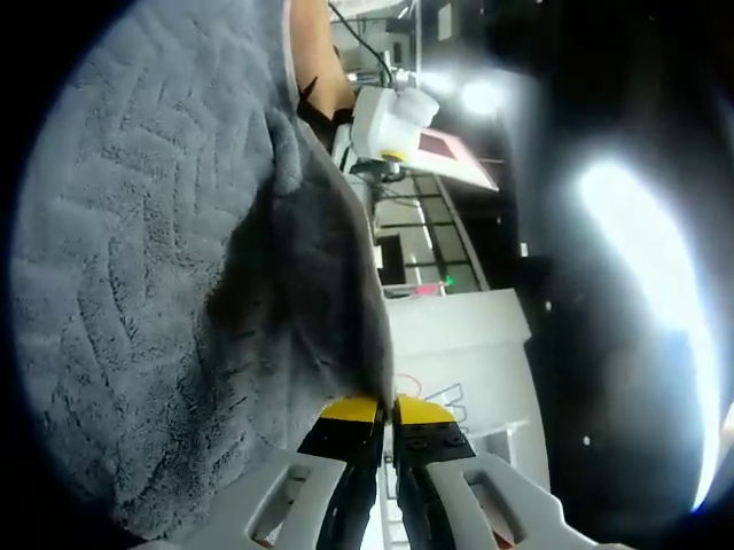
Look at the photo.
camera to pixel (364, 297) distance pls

11.4cm

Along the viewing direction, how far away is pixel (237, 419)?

8.6cm

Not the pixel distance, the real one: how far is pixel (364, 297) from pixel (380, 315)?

1.2cm

